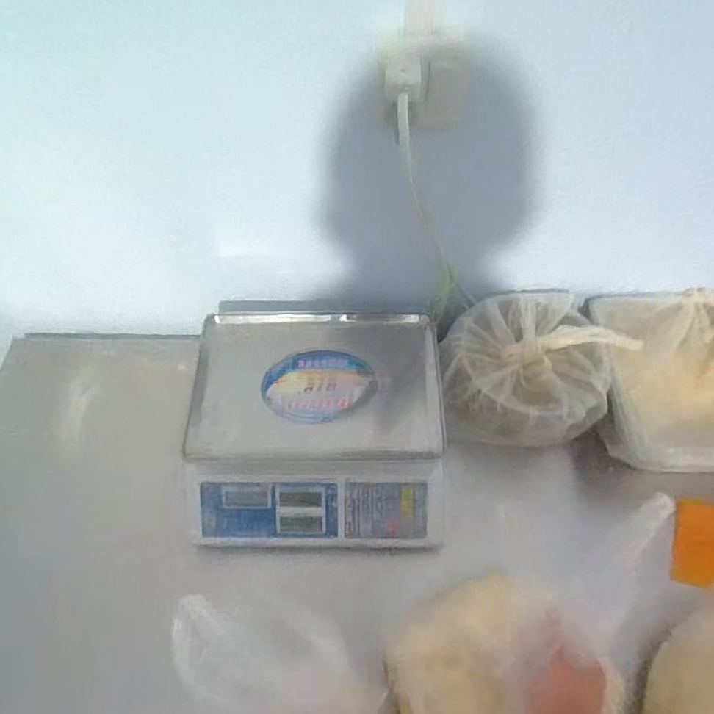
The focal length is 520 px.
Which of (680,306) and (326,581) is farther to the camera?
(680,306)

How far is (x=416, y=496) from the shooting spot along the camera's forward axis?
0.648 metres

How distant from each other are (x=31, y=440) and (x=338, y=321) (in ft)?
1.569

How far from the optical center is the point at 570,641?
0.457m

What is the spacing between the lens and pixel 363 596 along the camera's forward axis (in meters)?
0.668

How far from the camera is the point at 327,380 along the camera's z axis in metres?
0.699

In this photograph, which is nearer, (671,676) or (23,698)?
(671,676)

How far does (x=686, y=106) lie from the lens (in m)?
0.960

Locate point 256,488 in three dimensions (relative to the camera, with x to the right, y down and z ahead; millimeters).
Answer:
(-127, 168, 656)

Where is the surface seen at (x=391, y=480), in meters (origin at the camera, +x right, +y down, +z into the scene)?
(0.044, 0.155, 0.649)

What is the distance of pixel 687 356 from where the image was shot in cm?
77.8

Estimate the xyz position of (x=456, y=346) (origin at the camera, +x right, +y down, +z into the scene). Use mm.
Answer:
(138, -15, 716)

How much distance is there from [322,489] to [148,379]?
0.356 m

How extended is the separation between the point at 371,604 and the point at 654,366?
518mm

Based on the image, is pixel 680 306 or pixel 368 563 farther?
pixel 680 306

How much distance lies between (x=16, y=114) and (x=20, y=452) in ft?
1.495

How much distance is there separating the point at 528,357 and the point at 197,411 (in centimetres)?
44.2

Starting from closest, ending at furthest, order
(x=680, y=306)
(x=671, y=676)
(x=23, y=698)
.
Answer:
(x=671, y=676)
(x=23, y=698)
(x=680, y=306)

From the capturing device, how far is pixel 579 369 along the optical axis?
67.9cm

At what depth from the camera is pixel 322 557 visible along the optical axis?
2.215 ft

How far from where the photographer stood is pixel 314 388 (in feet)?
2.279

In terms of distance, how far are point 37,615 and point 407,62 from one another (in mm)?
790

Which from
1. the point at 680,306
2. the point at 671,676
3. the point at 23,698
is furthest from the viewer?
the point at 680,306
